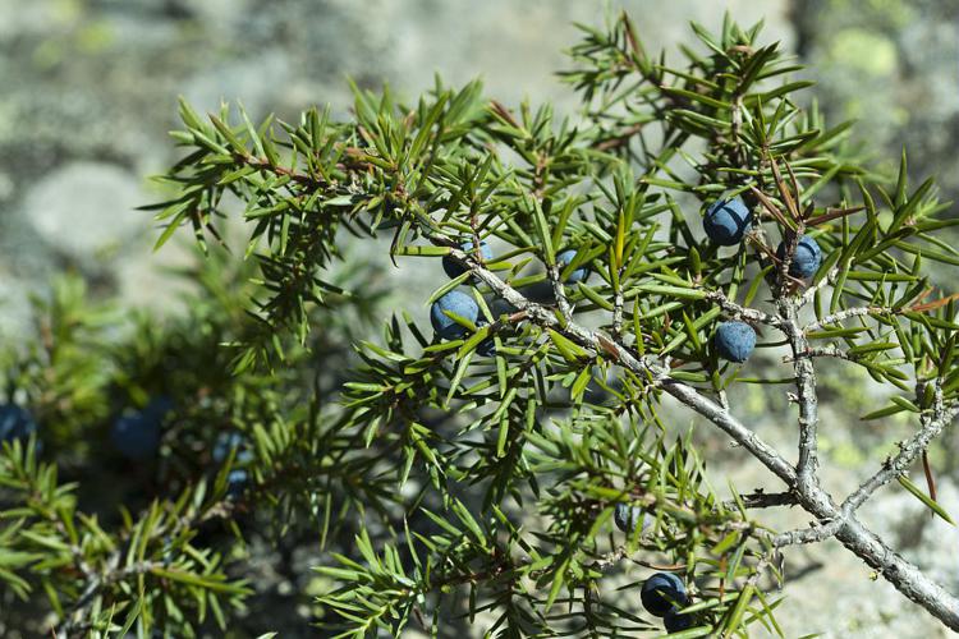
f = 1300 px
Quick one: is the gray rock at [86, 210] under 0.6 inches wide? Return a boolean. false
